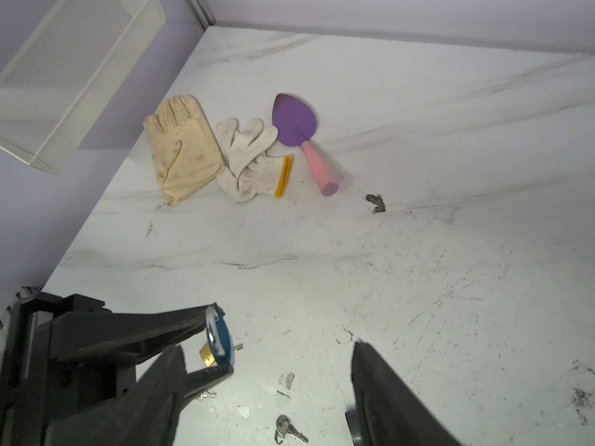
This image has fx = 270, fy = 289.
Using top-left origin pixel coordinates, which of the silver key seen at (283, 424) or the purple trowel seen at (294, 120) has the maximum vertical coordinate? the silver key
Scanning the photo from top to bottom, do you reach the silver key seen at (283, 424) before the purple trowel seen at (294, 120)? no
If the purple trowel seen at (294, 120) slid a bit rightward in the camera's view, would the room between it and the gripper become larger or smaller? larger
